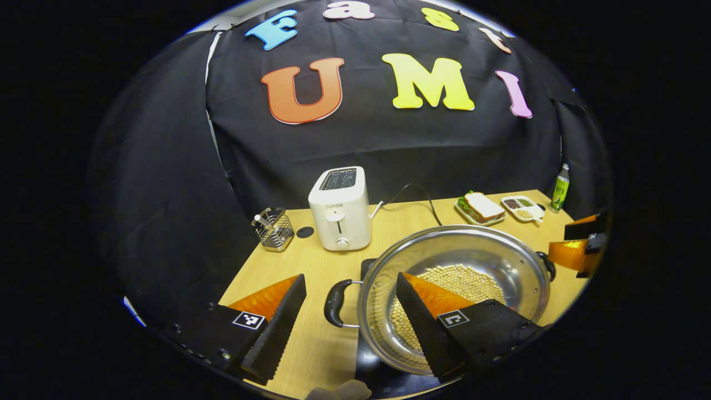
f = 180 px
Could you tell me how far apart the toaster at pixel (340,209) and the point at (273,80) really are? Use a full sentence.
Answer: The toaster at pixel (340,209) and the point at (273,80) sit about 563 mm from each other.
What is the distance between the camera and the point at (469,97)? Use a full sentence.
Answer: Relative to the camera, the point at (469,97) sits at a depth of 428 mm.
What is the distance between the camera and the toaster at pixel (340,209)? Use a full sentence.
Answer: The toaster at pixel (340,209) appears at a camera distance of 324 mm.
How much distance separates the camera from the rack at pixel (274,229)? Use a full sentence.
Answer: Looking through the camera, the rack at pixel (274,229) is about 367 mm away.
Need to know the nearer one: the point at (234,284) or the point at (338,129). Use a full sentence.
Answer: For the point at (234,284) versus the point at (338,129), closer to the camera is the point at (234,284).
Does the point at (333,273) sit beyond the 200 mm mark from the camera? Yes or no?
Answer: Yes.
